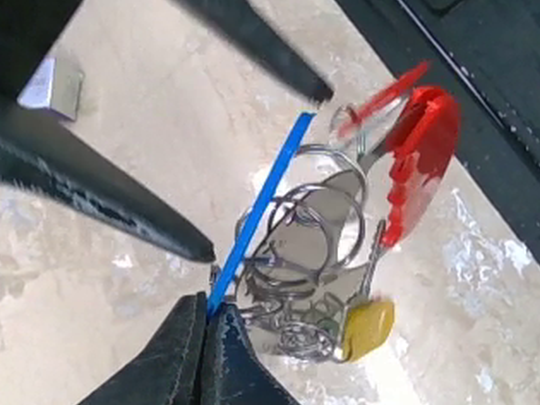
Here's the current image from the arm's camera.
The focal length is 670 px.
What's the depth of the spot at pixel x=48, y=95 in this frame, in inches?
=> 22.7 in, roughly.
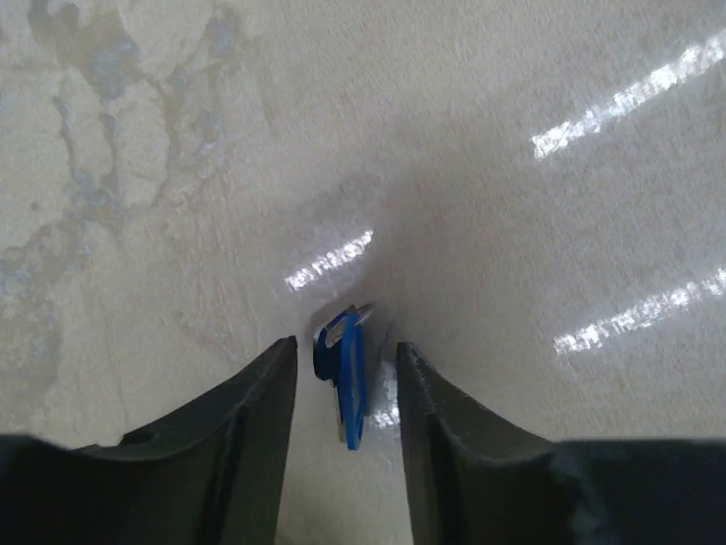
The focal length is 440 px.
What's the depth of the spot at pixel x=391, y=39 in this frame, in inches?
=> 5.2 in, roughly.
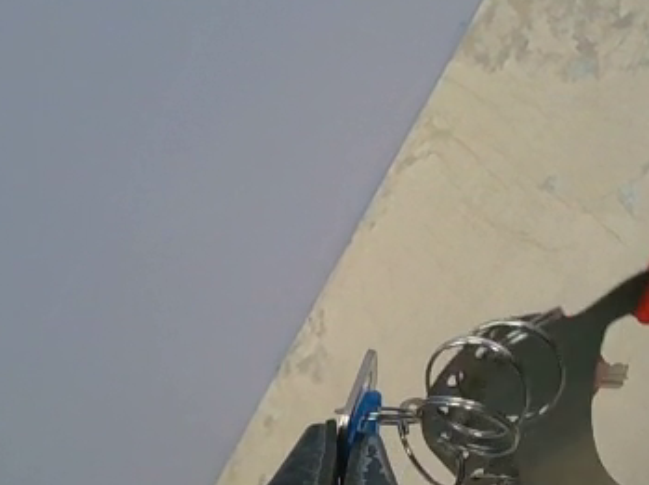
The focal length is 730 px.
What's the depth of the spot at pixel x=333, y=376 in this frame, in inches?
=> 27.2 in, roughly.
